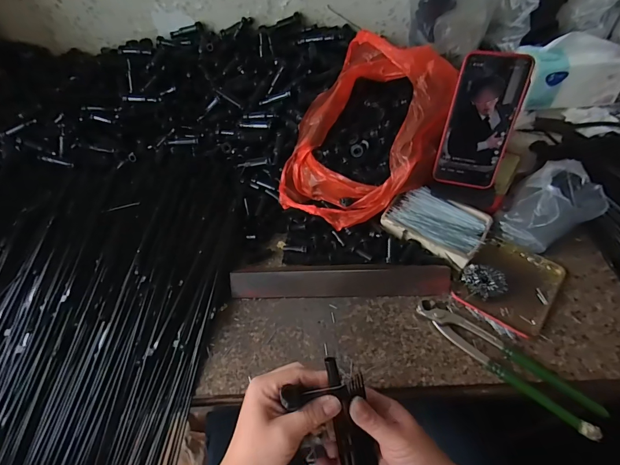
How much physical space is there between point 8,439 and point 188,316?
221mm

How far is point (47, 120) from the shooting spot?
61.0 cm

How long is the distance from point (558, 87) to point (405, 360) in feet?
1.688

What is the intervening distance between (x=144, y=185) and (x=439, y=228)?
452mm

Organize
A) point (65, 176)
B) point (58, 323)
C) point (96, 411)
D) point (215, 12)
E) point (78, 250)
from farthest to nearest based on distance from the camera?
point (215, 12) > point (65, 176) > point (78, 250) > point (58, 323) > point (96, 411)

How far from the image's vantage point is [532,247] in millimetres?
504

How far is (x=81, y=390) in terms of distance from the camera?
38.6 centimetres

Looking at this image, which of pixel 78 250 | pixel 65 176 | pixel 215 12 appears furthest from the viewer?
pixel 215 12

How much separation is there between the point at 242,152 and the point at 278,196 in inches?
4.22

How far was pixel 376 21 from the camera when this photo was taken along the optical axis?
721 mm

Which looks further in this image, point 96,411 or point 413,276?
point 413,276

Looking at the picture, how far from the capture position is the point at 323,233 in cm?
52.9

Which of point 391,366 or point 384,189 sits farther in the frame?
point 384,189

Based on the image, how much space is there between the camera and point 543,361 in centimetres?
42.6

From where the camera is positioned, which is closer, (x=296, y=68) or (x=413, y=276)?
(x=413, y=276)

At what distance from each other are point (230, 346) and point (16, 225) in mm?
365

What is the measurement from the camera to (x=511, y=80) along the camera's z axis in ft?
1.484

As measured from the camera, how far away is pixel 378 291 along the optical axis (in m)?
0.486

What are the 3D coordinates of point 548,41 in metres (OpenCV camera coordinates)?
(0.379, -0.306, 0.606)

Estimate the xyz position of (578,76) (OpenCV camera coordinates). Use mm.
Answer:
(434, -255, 620)

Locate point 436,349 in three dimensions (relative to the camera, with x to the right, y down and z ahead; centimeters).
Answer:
(14.7, 13.8, 43.5)

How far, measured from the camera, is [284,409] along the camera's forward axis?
1.017ft

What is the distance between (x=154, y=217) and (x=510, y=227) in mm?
511
